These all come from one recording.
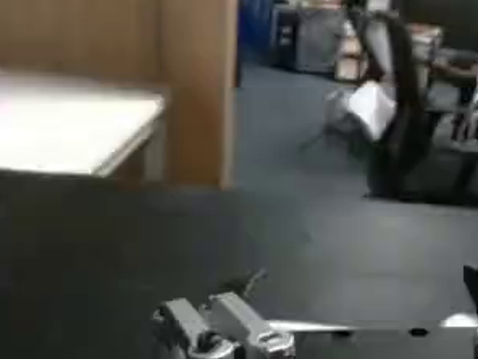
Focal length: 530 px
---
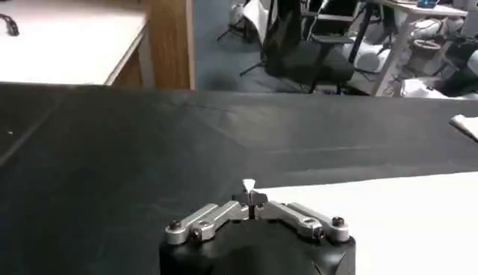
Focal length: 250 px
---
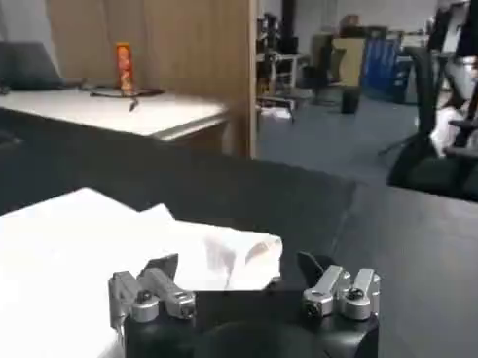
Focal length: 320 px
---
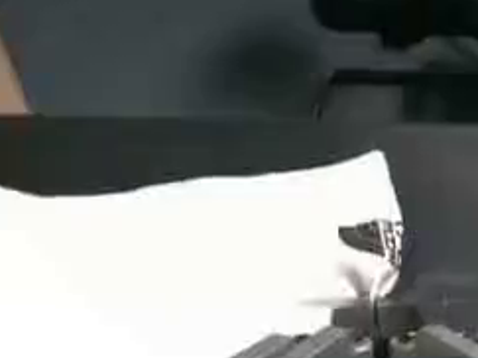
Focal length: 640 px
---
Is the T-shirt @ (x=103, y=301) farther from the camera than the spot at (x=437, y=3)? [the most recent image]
No
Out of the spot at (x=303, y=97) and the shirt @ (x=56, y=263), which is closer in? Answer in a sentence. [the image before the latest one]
When the spot at (x=303, y=97) and the shirt @ (x=56, y=263) are compared by distance to the camera, the closer is the shirt @ (x=56, y=263).
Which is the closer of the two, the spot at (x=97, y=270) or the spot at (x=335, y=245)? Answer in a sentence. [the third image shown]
Of the spot at (x=335, y=245) and the spot at (x=97, y=270), the one nearer the lens is the spot at (x=97, y=270).
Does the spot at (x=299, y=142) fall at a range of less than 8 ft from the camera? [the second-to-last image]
No
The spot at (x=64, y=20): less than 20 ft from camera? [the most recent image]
Yes
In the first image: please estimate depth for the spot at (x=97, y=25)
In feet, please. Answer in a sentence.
The camera sees the spot at (x=97, y=25) at a depth of 4.7 ft.
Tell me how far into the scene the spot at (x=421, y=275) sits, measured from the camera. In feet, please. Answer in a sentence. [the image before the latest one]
The spot at (x=421, y=275) has a depth from the camera of 1.0 ft.
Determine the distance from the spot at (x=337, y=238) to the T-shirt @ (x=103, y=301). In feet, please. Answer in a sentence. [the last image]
As the crow flies, the spot at (x=337, y=238) to the T-shirt @ (x=103, y=301) is 0.3 ft.
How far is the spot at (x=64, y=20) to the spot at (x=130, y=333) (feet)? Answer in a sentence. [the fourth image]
The spot at (x=64, y=20) and the spot at (x=130, y=333) sit about 8.6 ft from each other.
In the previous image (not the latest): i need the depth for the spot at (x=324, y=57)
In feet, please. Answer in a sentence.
The spot at (x=324, y=57) appears at a camera distance of 21.9 ft.
